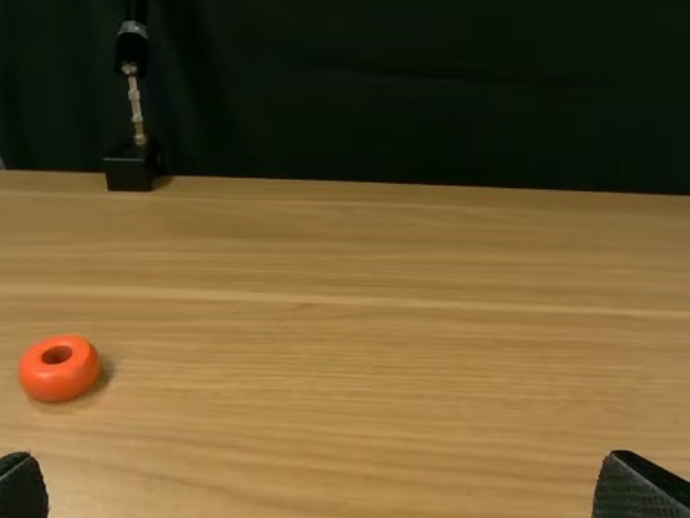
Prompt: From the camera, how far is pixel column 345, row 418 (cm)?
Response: 31.4 cm

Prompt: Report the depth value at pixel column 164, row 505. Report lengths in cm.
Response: 26.0 cm

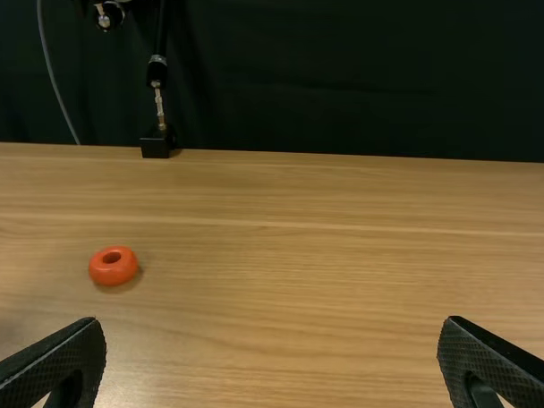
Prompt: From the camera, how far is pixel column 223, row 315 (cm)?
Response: 29.5 cm

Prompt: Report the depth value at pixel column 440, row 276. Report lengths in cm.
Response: 34.4 cm

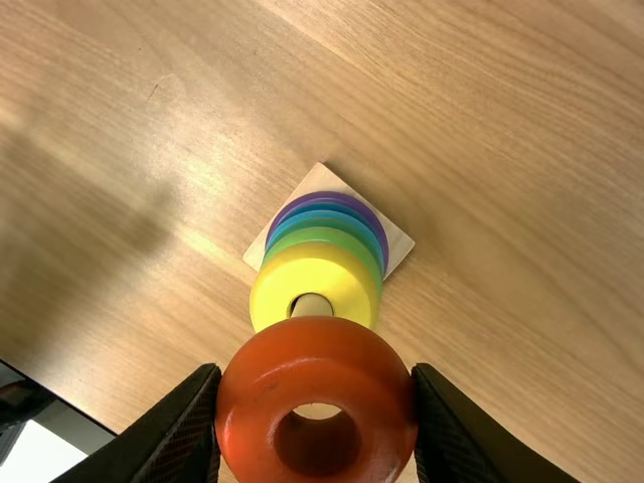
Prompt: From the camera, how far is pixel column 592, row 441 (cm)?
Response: 29.2 cm

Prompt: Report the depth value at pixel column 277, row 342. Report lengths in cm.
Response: 8.1 cm

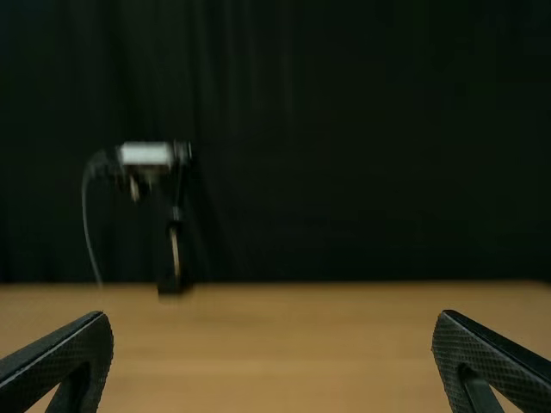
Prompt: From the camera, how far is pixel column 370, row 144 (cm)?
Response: 68.5 cm

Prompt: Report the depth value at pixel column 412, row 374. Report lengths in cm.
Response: 40.0 cm

